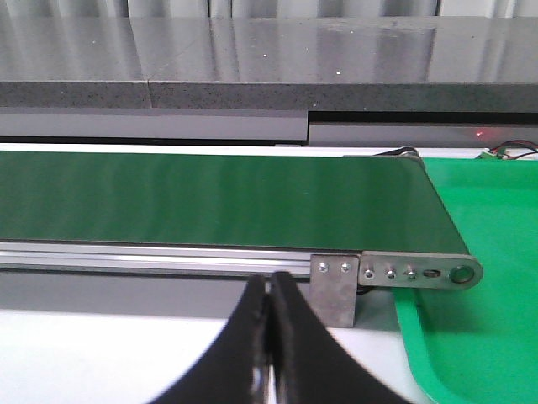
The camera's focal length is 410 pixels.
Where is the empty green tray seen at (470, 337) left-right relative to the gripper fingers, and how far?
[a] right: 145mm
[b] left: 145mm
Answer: [a]
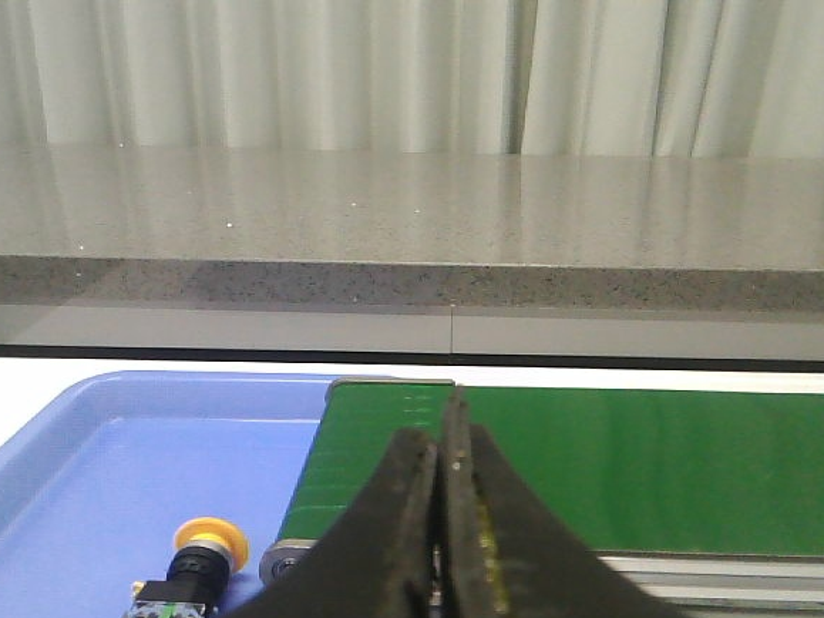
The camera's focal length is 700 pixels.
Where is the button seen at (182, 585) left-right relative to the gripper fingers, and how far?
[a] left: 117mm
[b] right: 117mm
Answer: [a]
